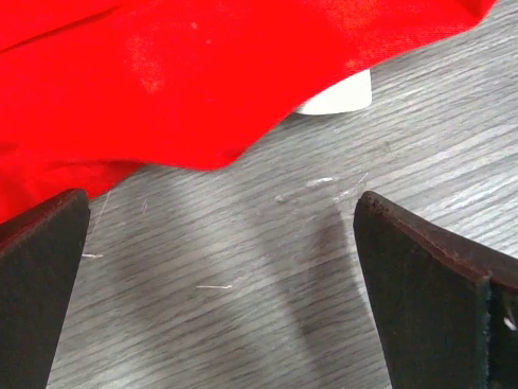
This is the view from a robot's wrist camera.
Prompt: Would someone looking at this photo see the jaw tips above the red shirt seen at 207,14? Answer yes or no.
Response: No.

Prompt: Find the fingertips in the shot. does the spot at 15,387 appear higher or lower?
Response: In the shot, the spot at 15,387 appears lower than the fingertips.

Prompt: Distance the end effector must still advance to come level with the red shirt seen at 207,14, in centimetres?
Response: The red shirt seen at 207,14: 7.6 centimetres.

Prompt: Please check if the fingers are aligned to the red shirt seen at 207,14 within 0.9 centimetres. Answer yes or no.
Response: no

